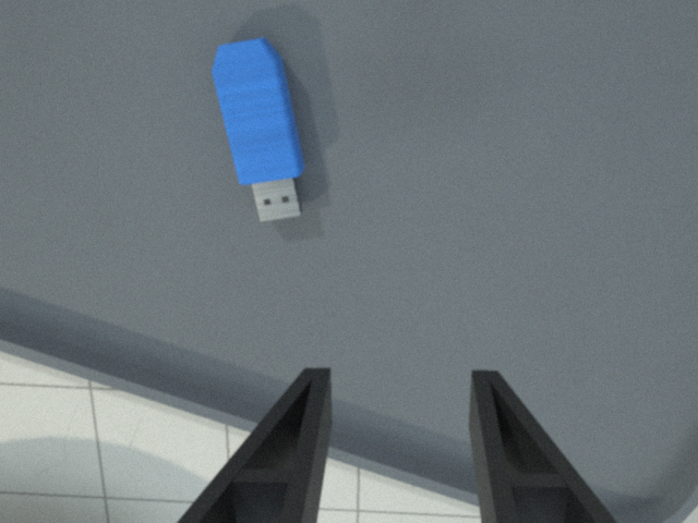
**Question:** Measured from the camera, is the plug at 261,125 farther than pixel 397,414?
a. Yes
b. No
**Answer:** b. No

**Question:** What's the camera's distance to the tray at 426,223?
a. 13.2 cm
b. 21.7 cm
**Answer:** b. 21.7 cm

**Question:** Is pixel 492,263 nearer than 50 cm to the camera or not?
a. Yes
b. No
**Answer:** a. Yes

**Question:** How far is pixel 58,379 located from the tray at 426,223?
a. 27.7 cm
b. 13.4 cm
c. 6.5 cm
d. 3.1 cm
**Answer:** b. 13.4 cm

